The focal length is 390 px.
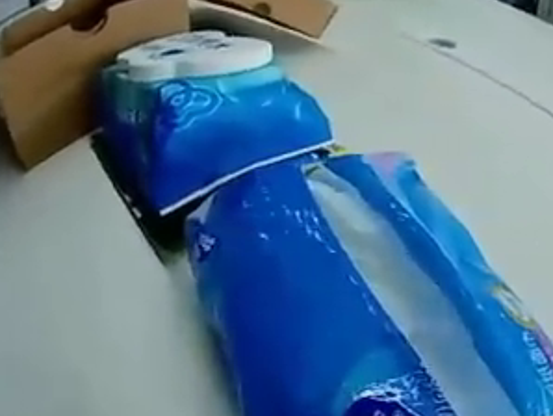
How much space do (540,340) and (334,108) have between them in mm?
232

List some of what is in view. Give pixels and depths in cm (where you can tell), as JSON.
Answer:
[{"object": "blue tissue pack", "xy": [383, 361], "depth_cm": 8.0}, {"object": "shoe box", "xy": [82, 32]}, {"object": "toilet roll", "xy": [212, 116], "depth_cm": 17.0}]

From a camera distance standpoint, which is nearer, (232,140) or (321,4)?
(232,140)

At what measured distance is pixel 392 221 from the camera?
4.23 inches

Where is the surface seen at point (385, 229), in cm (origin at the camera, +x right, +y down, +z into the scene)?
(3.0, 0.6, 10.6)

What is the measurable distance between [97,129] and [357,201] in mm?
248

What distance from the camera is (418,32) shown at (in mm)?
457

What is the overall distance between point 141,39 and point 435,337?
285 mm

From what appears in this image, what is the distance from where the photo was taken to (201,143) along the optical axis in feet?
0.554

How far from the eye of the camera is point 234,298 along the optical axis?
11.0cm

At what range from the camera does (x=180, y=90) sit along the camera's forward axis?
0.174 metres

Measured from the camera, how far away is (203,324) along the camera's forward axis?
0.514 feet

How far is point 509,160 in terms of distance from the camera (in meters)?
0.242

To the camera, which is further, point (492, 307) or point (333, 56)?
point (333, 56)

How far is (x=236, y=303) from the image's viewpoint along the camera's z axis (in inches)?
4.27

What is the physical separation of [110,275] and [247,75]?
113mm

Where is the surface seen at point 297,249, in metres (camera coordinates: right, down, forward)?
(0.006, 0.011, 0.107)

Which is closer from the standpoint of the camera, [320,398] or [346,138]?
[320,398]
